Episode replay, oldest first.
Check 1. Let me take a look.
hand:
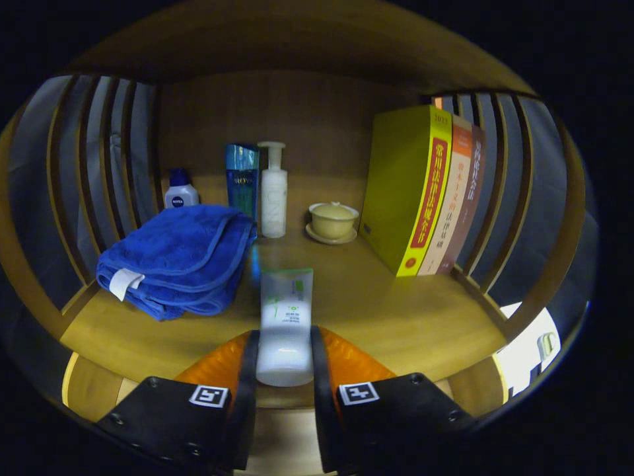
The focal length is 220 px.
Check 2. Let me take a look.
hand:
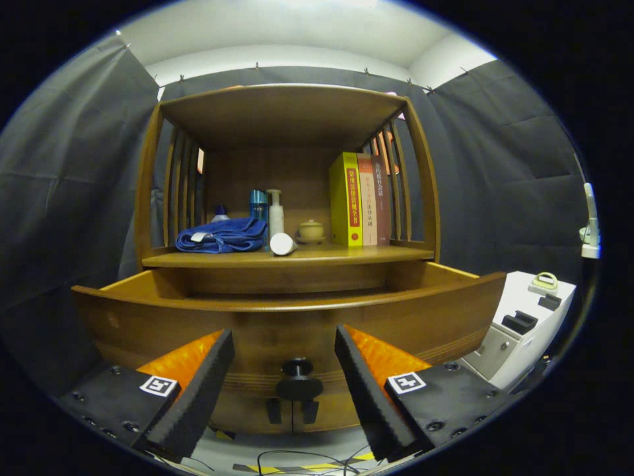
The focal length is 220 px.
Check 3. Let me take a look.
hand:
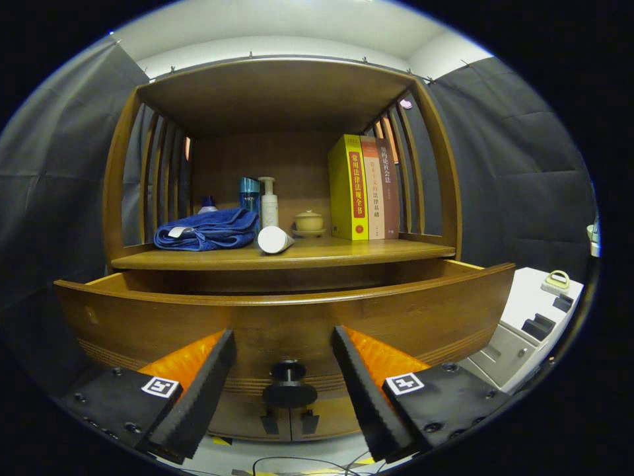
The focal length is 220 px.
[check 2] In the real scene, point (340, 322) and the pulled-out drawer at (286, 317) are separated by 4 cm, point to point.
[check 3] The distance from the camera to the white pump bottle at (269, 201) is 56 cm.
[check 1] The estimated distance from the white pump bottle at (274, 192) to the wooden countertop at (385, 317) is 27 cm.
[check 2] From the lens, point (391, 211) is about 58 cm away.
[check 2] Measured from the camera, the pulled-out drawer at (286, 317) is 16 cm away.
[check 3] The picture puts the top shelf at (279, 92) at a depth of 38 cm.
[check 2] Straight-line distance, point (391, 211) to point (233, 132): 52 cm.
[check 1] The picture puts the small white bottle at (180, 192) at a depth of 31 cm.
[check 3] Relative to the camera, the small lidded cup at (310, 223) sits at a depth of 55 cm.
